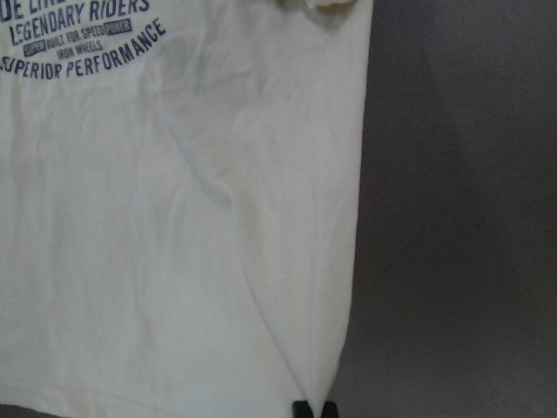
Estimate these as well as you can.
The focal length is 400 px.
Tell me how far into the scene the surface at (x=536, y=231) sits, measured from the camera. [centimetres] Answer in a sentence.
The surface at (x=536, y=231) lies at roughly 19.4 cm from the camera.

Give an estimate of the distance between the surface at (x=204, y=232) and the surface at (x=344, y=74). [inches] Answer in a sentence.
The surface at (x=344, y=74) lies at a distance from the surface at (x=204, y=232) of about 4.7 in.

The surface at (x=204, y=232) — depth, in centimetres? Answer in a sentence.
The distance from the camera to the surface at (x=204, y=232) is 23.9 cm.

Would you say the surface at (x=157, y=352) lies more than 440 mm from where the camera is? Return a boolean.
False

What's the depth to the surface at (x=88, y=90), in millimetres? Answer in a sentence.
The surface at (x=88, y=90) lies at roughly 255 mm from the camera.

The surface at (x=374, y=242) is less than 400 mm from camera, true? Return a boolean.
True

